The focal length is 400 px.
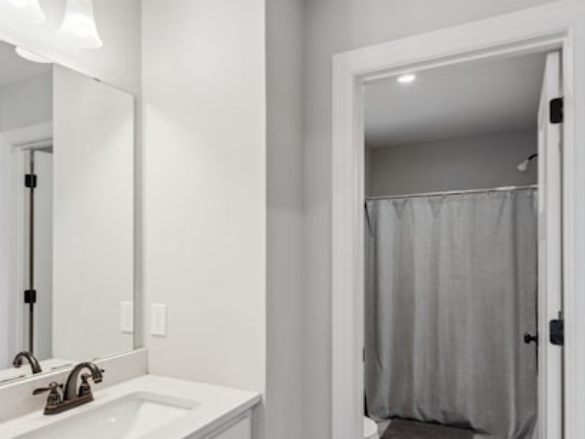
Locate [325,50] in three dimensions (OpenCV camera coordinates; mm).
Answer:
(138, -689, 1632)

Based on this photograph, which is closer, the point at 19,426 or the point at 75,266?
the point at 19,426

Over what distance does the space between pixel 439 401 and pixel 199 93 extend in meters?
2.85

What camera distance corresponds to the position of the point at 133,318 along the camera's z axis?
5.28 ft

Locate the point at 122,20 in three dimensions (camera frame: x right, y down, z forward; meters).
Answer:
(-0.67, -0.79, 1.62)

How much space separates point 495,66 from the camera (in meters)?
2.28

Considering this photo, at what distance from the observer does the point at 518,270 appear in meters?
2.87

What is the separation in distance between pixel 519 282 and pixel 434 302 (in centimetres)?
65

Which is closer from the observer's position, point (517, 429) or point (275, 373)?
point (275, 373)

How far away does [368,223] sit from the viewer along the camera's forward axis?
3544 millimetres

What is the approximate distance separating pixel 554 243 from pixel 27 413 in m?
1.74

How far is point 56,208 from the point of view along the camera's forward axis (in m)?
1.42

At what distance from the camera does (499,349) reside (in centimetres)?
291

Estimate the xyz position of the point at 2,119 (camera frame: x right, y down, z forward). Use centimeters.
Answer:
(-87, -30, 125)

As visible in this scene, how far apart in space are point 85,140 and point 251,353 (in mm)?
982

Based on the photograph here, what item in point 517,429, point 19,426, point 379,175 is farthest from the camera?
point 379,175

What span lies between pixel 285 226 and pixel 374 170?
2.88 metres

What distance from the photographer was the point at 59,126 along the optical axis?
1414 mm

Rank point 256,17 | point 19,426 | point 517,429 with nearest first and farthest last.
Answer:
point 19,426 < point 256,17 < point 517,429

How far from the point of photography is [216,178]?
148 cm

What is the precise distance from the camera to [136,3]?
168cm

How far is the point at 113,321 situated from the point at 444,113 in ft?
8.99

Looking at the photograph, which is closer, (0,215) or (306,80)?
(0,215)
